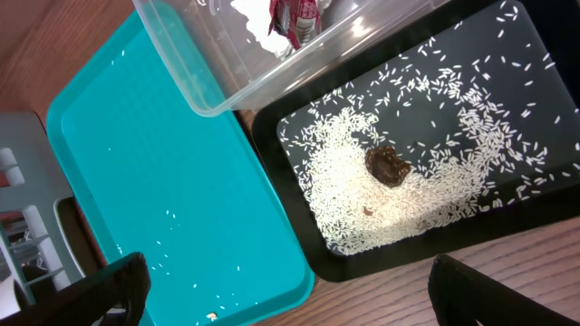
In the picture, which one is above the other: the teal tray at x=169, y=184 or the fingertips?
the teal tray at x=169, y=184
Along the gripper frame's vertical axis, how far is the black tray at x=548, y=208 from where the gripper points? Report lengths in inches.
down: 2.5
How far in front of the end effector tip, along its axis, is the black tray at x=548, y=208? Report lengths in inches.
5.1
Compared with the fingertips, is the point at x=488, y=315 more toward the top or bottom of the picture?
bottom
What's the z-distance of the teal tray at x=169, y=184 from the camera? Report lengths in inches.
15.6
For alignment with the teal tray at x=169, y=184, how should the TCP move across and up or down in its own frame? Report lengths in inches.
left: 6.3, down: 4.7
